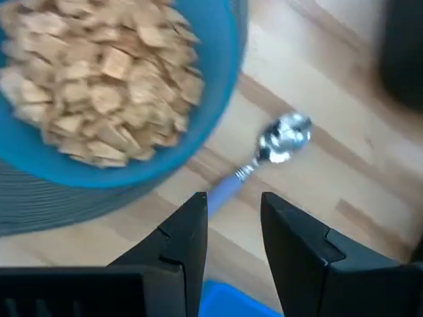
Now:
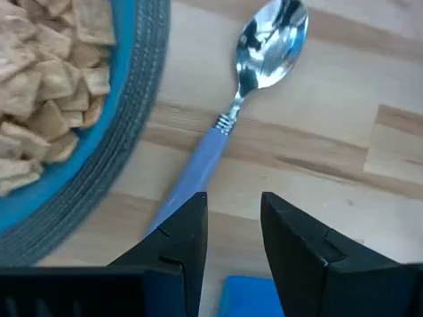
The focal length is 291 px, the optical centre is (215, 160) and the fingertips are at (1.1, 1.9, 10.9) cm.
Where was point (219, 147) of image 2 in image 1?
[233, 188]
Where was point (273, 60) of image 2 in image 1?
[284, 148]
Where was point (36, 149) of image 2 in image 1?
[130, 148]
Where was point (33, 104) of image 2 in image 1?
[143, 123]
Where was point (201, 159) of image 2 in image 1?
[219, 191]
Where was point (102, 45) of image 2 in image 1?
[190, 103]
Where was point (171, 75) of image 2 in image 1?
[218, 133]
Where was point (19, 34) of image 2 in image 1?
[153, 84]
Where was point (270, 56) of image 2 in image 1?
[283, 145]
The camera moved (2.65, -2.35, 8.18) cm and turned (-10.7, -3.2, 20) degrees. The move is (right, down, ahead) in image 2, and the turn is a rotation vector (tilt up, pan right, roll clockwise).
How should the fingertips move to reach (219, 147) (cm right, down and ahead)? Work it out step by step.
Match in image 1: (233, 188)
Lens distortion: small
Corrected for the turn = (233, 188) rotated by (10.7, 3.2, -20) degrees = (248, 124)
Disparity in x = 248 - 219 = 29 px
Pixels from centre = 248 - 215 = 33 px
Depth = (focal length * move right - pixels from centre * move ahead) / disparity = (291 * 2.65 - 33 * 8.18) / 29 = (771.15 - 269.94) / 29 = 501.21 / 29 = 17.3 cm
Right of the camera = (x - centre x) * depth / focal length = (219 - 215) * 17.3 / 291 = 0.2 cm
Down from the camera = (y - centre y) * depth / focal length = (147 - 160) * 17.3 / 291 = -0.8 cm
Offset = (right, down, depth) - fingertips = (0.2, -0.8, 17.3) - (1.1, 1.9, 10.9) = (-0.9, -2.7, 6.4) cm
Would the fingertips close on that exact spot? no
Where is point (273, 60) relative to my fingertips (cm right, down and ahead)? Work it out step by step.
Match in image 1: (284, 148)
Lens distortion: small
Corrected for the turn = (284, 148) rotated by (10.7, 3.2, -20) degrees = (285, 66)
Disparity in x = 285 - 273 = 12 px
Pixels from centre = 285 - 215 = 70 px
Depth = (focal length * move right - pixels from centre * move ahead) / disparity = (291 * 2.65 - 70 * 8.18) / 12 = (771.15 - 572.6) / 12 = 198.55 / 12 = 16.5 cm
Right of the camera = (x - centre x) * depth / focal length = (273 - 215) * 16.5 / 291 = 3.3 cm
Down from the camera = (y - centre y) * depth / focal length = (60 - 160) * 16.5 / 291 = -5.7 cm
Offset = (right, down, depth) - fingertips = (3.3, -5.7, 16.5) - (1.1, 1.9, 10.9) = (2.2, -7.6, 5.6) cm
Would the fingertips close on that exact spot? no
